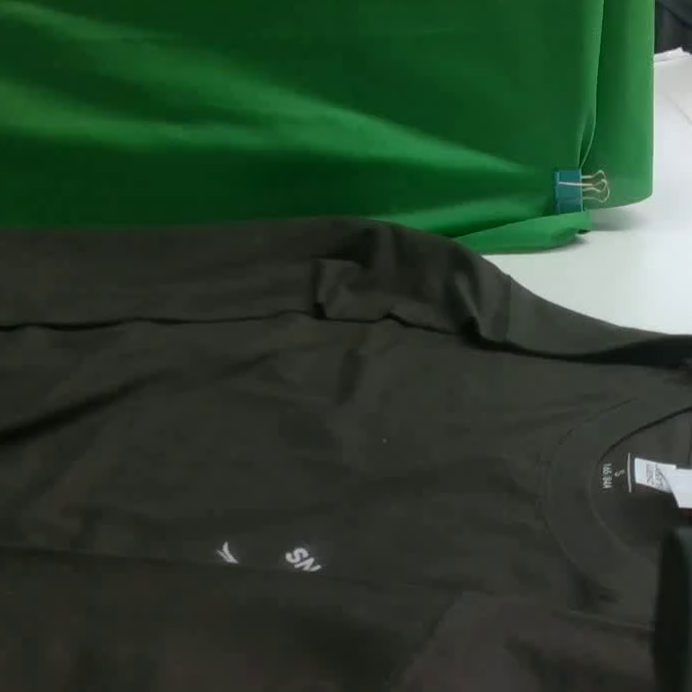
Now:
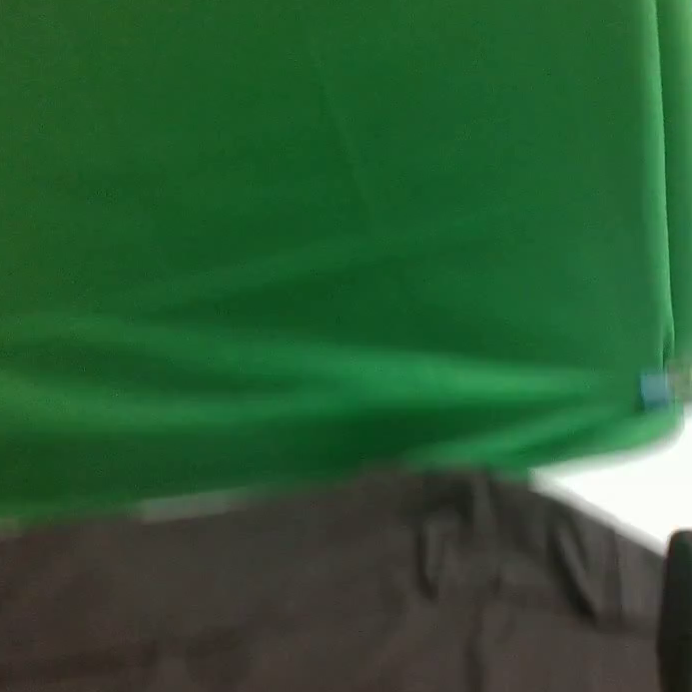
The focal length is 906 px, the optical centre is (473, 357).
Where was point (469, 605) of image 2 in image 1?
[357, 322]
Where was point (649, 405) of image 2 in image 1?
[561, 204]
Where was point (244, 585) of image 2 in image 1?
[128, 288]
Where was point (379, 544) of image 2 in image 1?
[274, 275]
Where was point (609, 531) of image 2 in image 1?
[505, 279]
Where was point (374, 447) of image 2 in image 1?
[284, 203]
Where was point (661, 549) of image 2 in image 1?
[554, 301]
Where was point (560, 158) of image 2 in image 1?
out of view
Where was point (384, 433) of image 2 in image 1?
[297, 188]
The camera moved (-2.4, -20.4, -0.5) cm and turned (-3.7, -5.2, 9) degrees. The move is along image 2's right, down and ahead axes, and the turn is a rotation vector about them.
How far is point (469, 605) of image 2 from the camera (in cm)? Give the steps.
Same point in image 1: (357, 322)
Lens distortion: small
With the camera's turn undone = (357, 322) rotated by (3.7, 5.2, -9) degrees = (431, 276)
Parallax in y = 276 - 605 = -329 px
Pixels from centre = 276 - 357 = -81 px
Depth = (focal length · move down - pixels from centre · move ahead) / parallax = (906 · (-20.4) - (-81) · (-0.5)) / (-329) = (-18482.4 - 40.5) / (-329) = -18522.9 / (-329) = 56.3 cm
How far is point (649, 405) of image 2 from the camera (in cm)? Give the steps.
Same point in image 1: (561, 204)
Lens distortion: small
With the camera's turn undone = (561, 204) rotated by (3.7, 5.2, -9) degrees = (616, 122)
Parallax in y = 122 - 405 = -283 px
Pixels from centre = 122 - 357 = -235 px
Depth = (focal length · move down - pixels from centre · move ahead) / parallax = (906 · (-20.4) - (-235) · (-0.5)) / (-283) = (-18482.4 - 117.5) / (-283) = -18599.9 / (-283) = 65.7 cm
